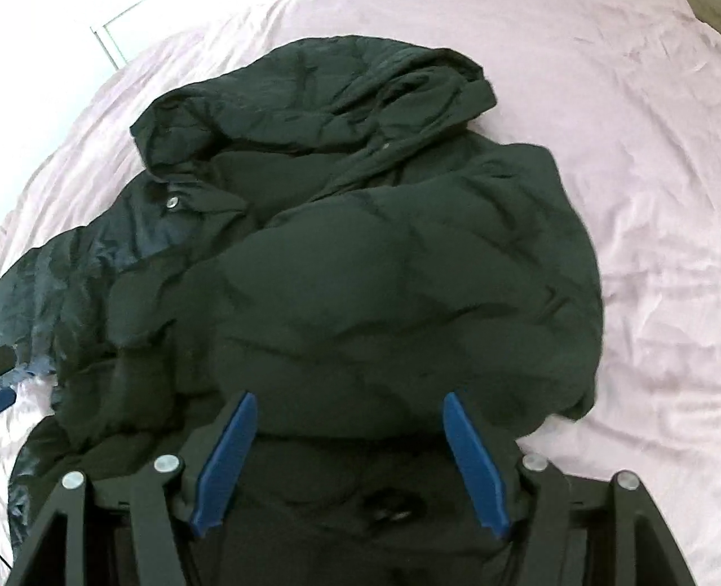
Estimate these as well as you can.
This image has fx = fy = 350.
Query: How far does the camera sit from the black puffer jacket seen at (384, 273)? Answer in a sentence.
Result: The range from the camera to the black puffer jacket seen at (384, 273) is 191 millimeters.
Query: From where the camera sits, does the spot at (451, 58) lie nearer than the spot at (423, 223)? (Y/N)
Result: N
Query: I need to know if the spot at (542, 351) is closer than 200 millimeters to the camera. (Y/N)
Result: Y
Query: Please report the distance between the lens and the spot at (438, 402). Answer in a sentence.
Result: Relative to the camera, the spot at (438, 402) sits at a depth of 168 millimeters.
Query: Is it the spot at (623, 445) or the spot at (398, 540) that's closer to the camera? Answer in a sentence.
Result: Between the spot at (398, 540) and the spot at (623, 445), the nearer to the camera turns out to be the spot at (398, 540).
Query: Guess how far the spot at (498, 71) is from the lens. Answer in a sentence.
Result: Relative to the camera, the spot at (498, 71) sits at a depth of 375 millimeters.
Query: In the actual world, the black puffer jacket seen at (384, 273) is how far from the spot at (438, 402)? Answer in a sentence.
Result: The black puffer jacket seen at (384, 273) and the spot at (438, 402) are 75 millimeters apart.
